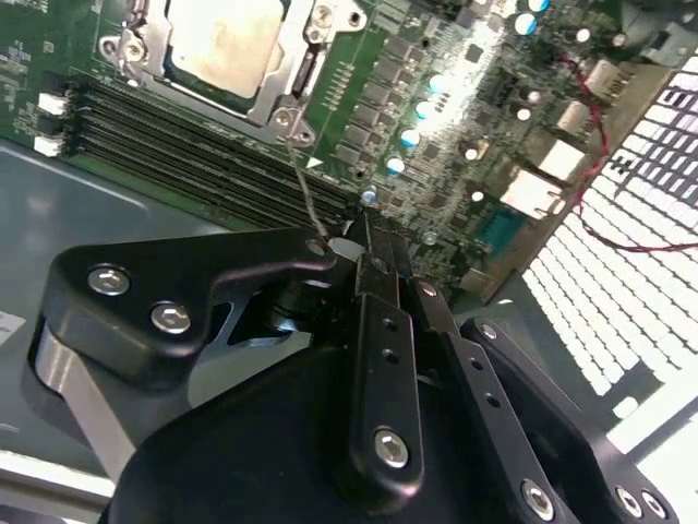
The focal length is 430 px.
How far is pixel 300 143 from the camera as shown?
8.29 inches

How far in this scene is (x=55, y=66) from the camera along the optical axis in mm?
196

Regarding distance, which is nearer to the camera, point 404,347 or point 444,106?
point 404,347

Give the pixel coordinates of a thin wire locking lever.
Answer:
[304,187]

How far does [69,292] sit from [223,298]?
0.03 m

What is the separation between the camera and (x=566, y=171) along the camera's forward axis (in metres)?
0.19

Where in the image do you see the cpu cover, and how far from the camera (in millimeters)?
(285, 69), 189 millimeters

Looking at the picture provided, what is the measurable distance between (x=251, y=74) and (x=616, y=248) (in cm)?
16.3

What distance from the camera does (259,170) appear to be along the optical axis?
217 mm

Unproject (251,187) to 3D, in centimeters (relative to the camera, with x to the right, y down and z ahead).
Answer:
(-4.9, -3.7, 22.1)

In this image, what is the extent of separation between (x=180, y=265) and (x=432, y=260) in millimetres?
180

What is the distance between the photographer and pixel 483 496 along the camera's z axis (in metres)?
0.07

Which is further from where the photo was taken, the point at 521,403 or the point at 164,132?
the point at 164,132

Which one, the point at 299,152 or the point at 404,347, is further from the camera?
the point at 299,152

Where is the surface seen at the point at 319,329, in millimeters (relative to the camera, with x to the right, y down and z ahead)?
(-7, 18, 113)

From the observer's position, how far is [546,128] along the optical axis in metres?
0.20

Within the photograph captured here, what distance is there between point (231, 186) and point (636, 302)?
18.1 cm

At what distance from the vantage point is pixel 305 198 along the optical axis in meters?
0.22

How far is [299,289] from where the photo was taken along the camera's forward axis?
10.6 centimetres
